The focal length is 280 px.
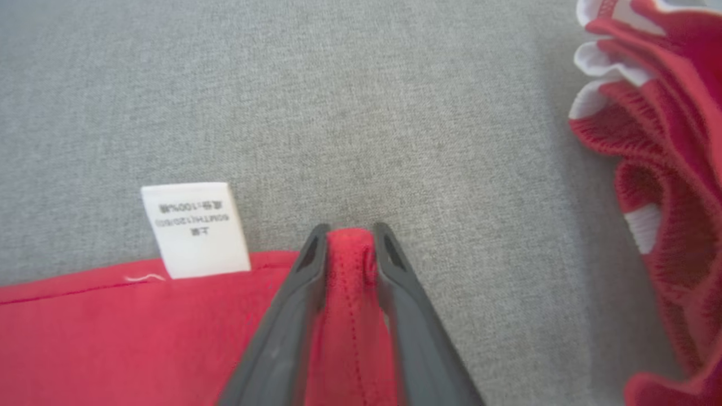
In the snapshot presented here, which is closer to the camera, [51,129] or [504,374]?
[504,374]

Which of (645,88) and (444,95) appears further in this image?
(444,95)

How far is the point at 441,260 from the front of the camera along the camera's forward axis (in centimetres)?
10.5

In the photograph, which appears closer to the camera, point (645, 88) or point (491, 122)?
point (645, 88)

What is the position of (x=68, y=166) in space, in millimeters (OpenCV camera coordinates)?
(-126, -25, 114)

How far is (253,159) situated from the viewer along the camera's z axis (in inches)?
4.48

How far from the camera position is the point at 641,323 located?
10.0 centimetres

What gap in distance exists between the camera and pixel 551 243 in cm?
10.6

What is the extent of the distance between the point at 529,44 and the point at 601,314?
12.0 cm

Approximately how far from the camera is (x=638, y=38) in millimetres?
78

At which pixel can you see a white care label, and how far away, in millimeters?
(195, 229), 86 millimeters

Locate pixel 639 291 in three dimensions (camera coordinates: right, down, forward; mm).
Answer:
(107, 25, 102)

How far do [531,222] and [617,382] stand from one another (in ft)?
0.218

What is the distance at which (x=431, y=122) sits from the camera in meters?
0.117

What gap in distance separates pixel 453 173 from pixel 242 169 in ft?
0.281

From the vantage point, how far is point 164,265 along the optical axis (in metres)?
0.100

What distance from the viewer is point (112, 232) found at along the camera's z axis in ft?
0.351

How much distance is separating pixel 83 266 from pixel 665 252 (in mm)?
211
